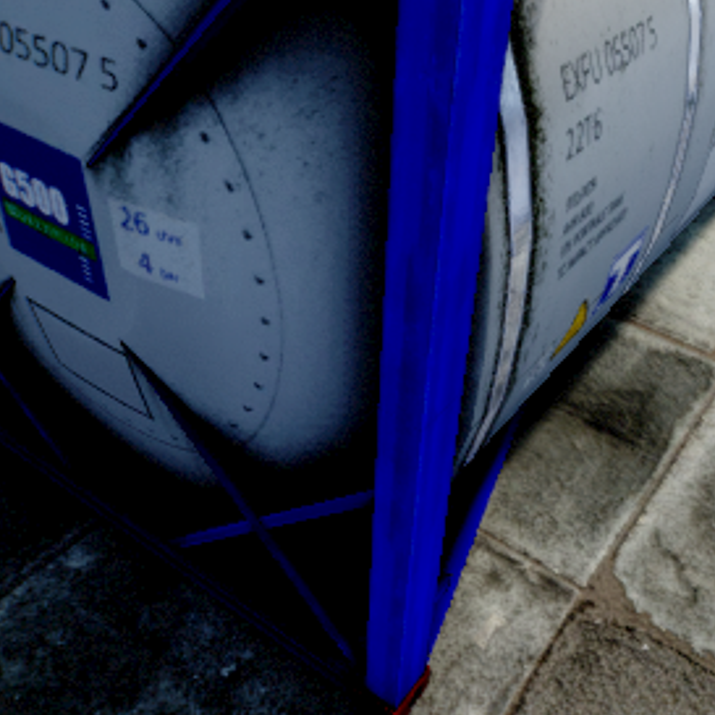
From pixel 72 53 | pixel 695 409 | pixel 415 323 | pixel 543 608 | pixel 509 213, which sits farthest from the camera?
pixel 695 409

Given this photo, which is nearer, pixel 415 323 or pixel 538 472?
pixel 415 323

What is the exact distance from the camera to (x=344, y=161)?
2066 mm

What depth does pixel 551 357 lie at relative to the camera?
3.02 meters

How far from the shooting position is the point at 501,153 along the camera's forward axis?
2060 millimetres

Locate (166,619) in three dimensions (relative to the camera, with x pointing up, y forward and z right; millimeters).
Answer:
(-1023, 3456, -726)

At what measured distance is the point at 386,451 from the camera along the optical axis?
89.5 inches

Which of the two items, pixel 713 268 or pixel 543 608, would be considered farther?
pixel 713 268

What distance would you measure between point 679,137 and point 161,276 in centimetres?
199

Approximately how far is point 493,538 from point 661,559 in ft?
2.48

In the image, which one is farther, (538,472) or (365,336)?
(538,472)

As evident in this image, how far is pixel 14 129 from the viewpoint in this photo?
2636mm

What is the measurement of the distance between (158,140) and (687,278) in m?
4.11

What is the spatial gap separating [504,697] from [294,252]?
195cm

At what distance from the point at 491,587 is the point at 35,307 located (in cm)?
211

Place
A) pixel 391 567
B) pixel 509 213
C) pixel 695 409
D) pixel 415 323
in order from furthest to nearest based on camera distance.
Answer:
1. pixel 695 409
2. pixel 391 567
3. pixel 509 213
4. pixel 415 323

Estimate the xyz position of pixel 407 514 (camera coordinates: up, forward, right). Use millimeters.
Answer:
(-436, 2363, 151)

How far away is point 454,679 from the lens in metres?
3.24

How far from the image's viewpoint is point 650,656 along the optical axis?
3293 mm

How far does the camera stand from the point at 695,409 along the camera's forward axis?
173 inches

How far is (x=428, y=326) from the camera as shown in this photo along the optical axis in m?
1.92

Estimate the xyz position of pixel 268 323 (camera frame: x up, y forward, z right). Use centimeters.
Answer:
(10, 247, -24)

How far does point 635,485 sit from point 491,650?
1178 mm
